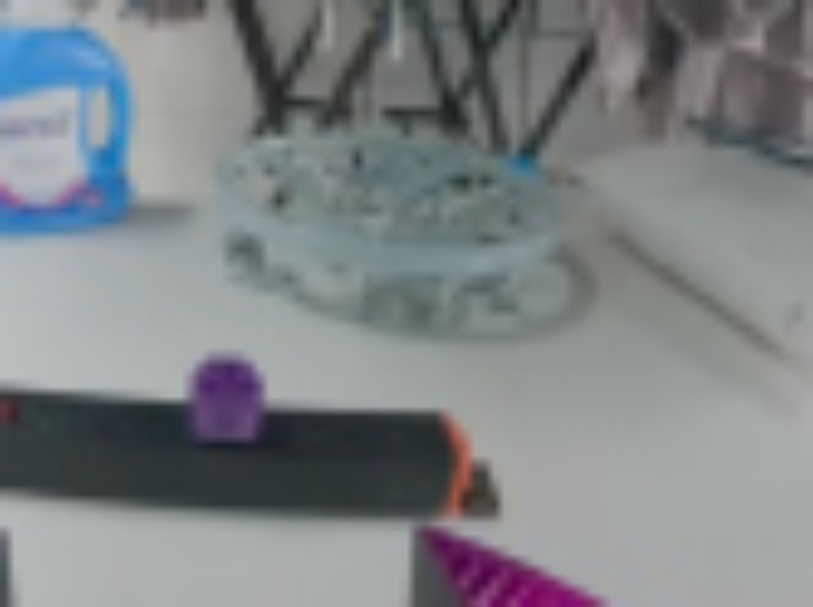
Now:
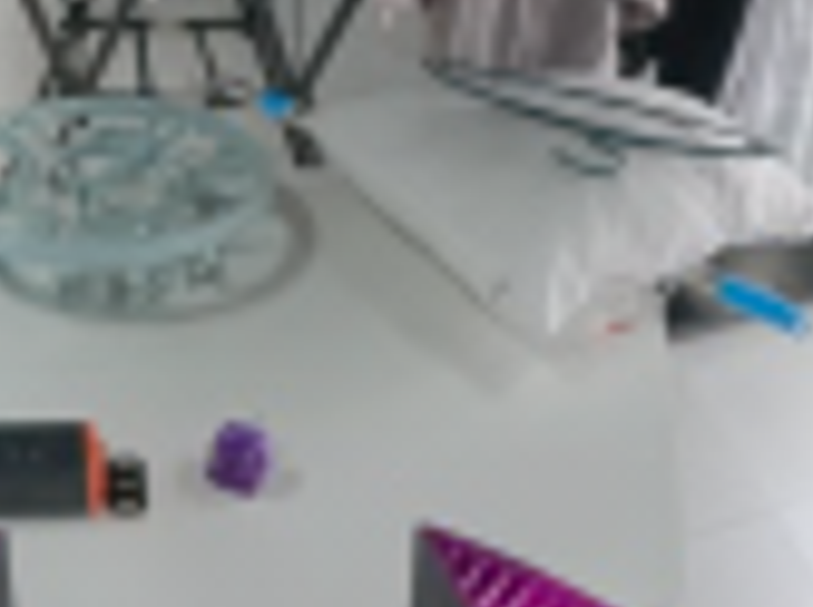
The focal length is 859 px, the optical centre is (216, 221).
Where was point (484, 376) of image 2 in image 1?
[778, 408]
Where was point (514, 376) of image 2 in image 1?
[802, 409]
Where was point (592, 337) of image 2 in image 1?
out of view
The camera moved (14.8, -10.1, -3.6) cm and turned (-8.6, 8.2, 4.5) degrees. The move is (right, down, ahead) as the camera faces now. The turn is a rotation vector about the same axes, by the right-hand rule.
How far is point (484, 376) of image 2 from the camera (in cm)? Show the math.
In image 1: (778, 408)
Lens distortion: too large to triangulate
Depth by eye ≈ 66.9 cm
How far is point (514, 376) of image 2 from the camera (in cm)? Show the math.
In image 1: (802, 409)
Lens distortion: too large to triangulate
Depth by eye ≈ 67.2 cm
